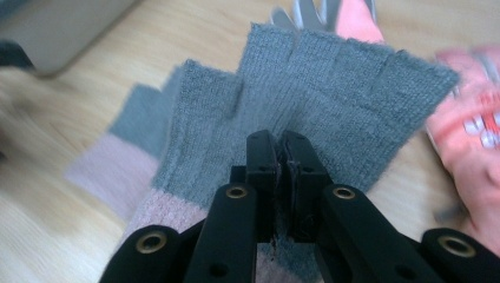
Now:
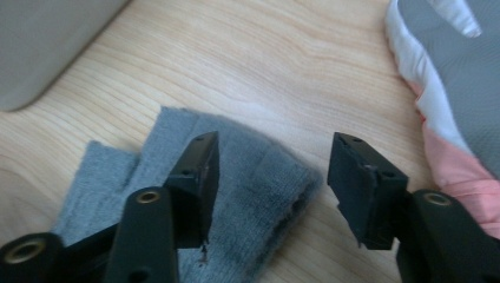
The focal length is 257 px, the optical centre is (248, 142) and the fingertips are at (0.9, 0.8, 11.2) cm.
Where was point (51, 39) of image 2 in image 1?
[77, 32]
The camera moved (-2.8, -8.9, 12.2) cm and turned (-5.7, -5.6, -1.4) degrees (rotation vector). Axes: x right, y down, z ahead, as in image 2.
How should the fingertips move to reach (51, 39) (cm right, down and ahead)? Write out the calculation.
Match in image 1: (77, 32)
Lens distortion: small
Without the rotation = (77, 32) rotated by (5.7, 5.6, 1.4) degrees = (107, 4)
Shift in x = 107 - 51 = 56 px
Pixels from centre = 107 - 248 = -141 px
Depth = (focal length * move right - pixels from centre * move ahead) / shift = (257 * (-2.8) - (-141) * 12.2) / 56 = (-719.6 - (-1720.2)) / 56 = 1000.6 / 56 = 17.9 cm
Right of the camera ≈ -13.9 cm
Down from the camera ≈ -7.2 cm
From the fingertips = (right, down, depth) - fingertips = (-13.9, -7.2, 17.9) - (0.9, 0.8, 11.2) = (-14.8, -8.0, 6.7) cm
Would the fingertips close on that exact spot? no
